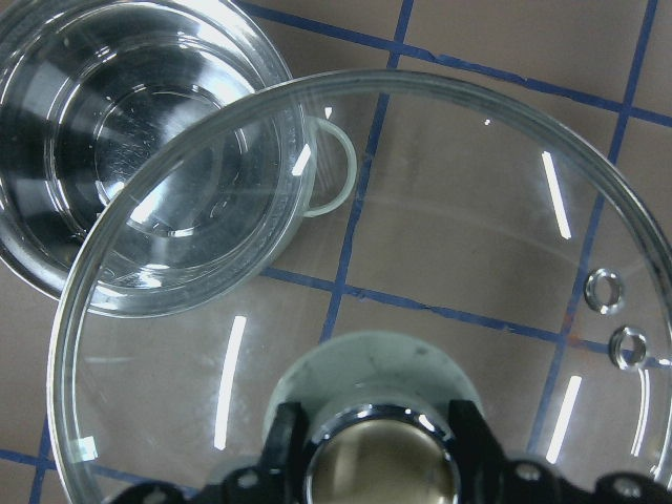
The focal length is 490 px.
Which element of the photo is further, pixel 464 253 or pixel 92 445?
pixel 464 253

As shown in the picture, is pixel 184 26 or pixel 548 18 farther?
pixel 548 18

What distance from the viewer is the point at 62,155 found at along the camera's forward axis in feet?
1.30

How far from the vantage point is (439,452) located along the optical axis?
0.410 feet

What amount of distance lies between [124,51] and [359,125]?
0.669 feet

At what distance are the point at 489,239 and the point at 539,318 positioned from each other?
97 millimetres

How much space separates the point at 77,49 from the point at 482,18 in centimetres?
35.4

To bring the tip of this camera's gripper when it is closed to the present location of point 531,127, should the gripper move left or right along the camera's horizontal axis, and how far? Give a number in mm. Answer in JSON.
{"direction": "right", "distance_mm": 64}

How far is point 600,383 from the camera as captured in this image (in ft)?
1.41

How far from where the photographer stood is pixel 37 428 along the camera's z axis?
476mm

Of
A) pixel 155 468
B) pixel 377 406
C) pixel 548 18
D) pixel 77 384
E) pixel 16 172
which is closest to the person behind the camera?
pixel 377 406

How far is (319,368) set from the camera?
0.15 meters

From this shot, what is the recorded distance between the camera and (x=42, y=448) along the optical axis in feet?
1.57

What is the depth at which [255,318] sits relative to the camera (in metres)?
0.40

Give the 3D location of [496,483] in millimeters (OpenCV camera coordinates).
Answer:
(37, 54, 113)

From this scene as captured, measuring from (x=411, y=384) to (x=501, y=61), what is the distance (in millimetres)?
415

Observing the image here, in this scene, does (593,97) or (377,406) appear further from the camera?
(593,97)

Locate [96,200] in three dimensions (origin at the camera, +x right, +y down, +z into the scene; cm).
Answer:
(-20.9, -4.7, 42.2)

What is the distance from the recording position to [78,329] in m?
0.18

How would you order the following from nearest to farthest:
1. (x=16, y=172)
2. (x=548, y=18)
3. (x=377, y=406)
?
(x=377, y=406), (x=16, y=172), (x=548, y=18)

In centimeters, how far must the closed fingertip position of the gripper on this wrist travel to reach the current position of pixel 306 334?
31.3

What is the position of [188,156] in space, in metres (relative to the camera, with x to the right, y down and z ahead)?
(-0.056, -0.037, 0.184)

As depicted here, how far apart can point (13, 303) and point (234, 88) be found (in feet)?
0.97

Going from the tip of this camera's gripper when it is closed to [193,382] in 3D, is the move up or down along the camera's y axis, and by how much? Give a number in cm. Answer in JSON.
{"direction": "down", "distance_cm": 4.9}

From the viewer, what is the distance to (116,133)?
0.42 m

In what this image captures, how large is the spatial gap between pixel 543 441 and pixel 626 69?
36.4 cm

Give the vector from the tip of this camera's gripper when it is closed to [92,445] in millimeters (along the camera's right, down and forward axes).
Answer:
(-108, 18, 31)
